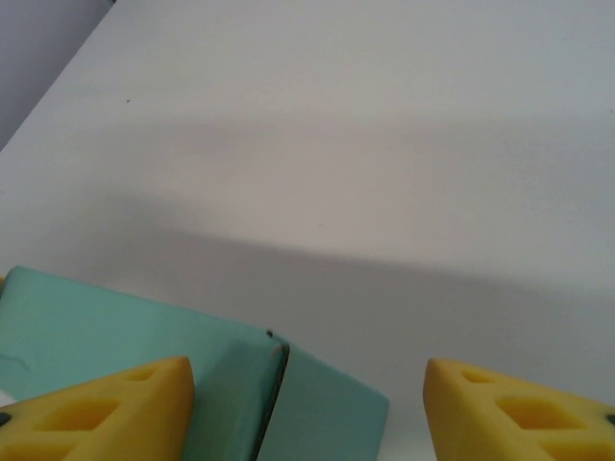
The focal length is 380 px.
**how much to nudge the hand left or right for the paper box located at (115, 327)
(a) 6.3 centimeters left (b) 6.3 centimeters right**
(a)

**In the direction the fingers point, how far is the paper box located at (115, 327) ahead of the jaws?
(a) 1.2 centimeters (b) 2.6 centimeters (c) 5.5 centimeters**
(b)

